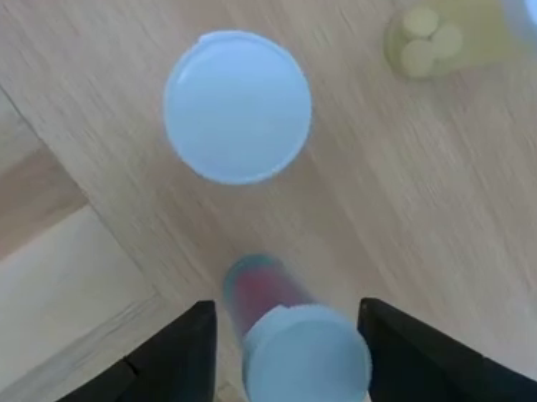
If I wanted my jaws lined up with the pink bottle at column 287, row 354, how far would I slide sideways? I need it in centimetres.
0.2 cm to the left
distance from camera to the pink bottle at column 287, row 354? I need it in centimetres.
8.5 cm
